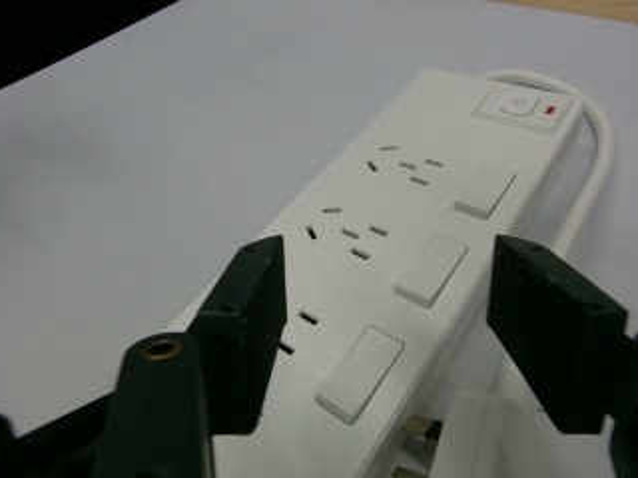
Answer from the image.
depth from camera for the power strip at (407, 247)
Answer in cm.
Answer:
About 15.7cm
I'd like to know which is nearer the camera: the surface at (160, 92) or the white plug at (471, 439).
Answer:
The white plug at (471, 439)
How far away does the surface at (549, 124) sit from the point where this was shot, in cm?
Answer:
About 18.1cm
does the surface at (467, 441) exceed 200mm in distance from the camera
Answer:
No
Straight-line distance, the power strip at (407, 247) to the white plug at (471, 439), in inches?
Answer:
About 2.8in
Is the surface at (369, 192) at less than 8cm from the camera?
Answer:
No
